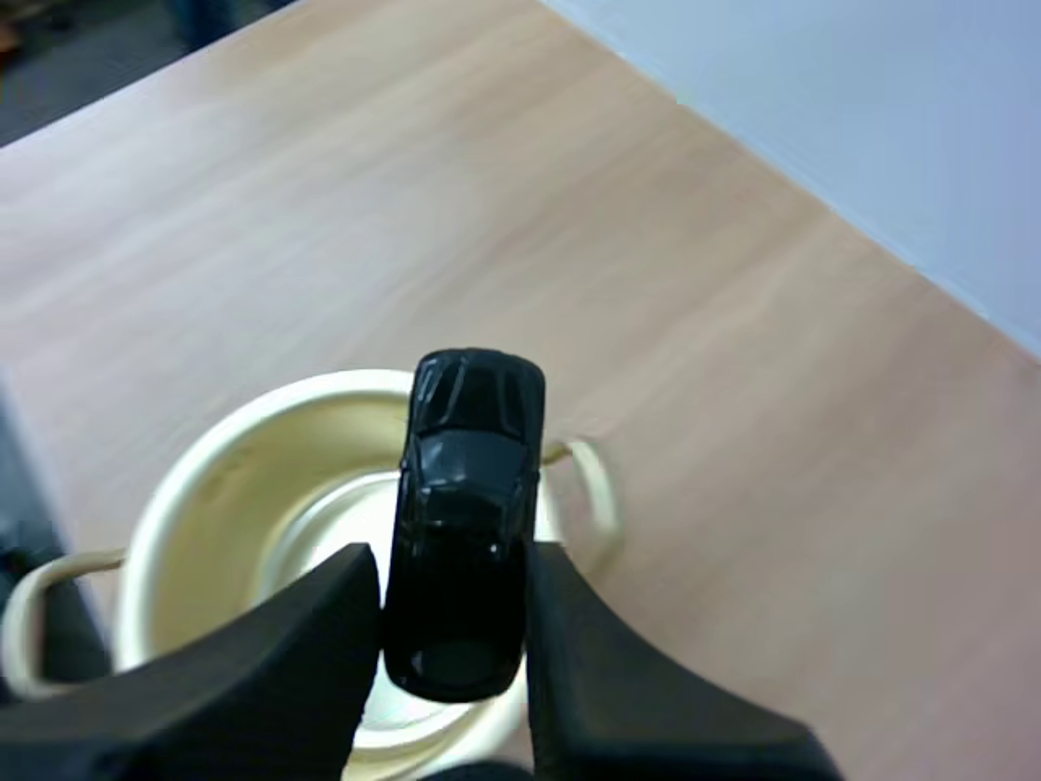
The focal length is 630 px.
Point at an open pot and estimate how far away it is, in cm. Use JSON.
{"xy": [213, 436], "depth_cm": 25.8}
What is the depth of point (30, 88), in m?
1.271
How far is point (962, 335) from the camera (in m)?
0.338
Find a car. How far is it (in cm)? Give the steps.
Position in the image: (469, 490)
Opposite edges: (445, 702), (485, 350)
Size in the image = sqrt((485 - 445)**2 + (702 - 350)**2) = 354 px
True size ~ 6.5 cm
Depth = focal length * true size / size in the image = 630 * 6.5 / 354 = 11.6 cm
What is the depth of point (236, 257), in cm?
39.3
